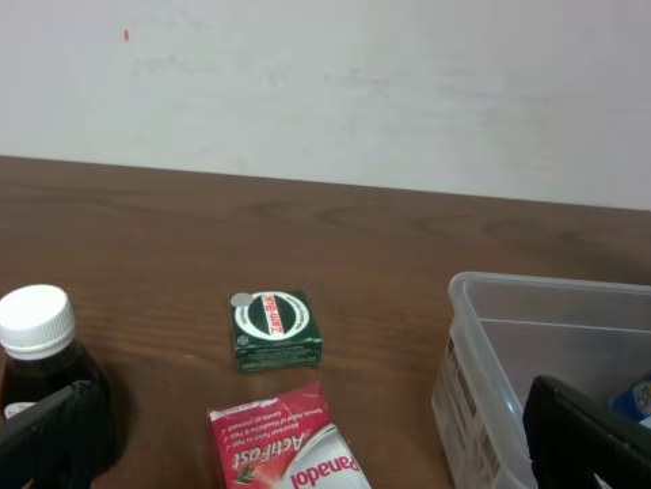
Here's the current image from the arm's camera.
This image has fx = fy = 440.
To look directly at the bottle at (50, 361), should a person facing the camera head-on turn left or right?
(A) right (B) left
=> A
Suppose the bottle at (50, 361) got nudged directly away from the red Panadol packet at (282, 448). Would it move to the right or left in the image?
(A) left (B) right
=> A
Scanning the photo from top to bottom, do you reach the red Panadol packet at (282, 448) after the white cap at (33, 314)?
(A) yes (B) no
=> A
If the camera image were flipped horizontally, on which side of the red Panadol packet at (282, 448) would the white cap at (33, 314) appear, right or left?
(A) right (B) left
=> A
